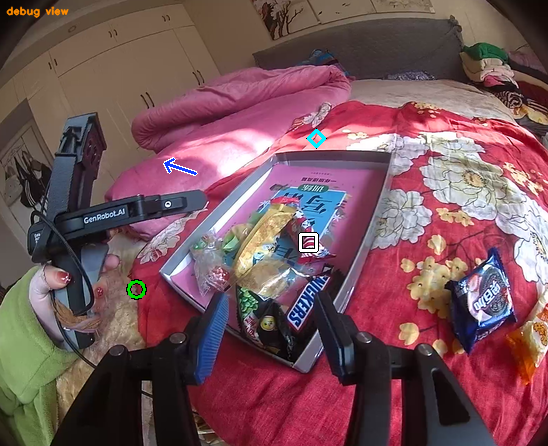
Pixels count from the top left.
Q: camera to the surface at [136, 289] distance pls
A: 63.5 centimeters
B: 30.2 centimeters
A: B
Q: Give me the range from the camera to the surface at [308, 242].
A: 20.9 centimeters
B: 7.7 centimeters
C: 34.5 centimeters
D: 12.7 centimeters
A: A
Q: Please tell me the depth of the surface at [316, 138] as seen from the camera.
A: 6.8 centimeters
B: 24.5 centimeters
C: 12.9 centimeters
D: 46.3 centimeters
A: D
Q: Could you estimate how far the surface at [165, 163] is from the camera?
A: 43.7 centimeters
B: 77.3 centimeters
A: A
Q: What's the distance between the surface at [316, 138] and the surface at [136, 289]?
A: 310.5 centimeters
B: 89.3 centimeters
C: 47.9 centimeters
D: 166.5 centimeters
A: C
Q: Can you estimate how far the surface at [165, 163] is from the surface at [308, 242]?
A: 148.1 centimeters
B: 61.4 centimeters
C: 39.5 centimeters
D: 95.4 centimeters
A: C
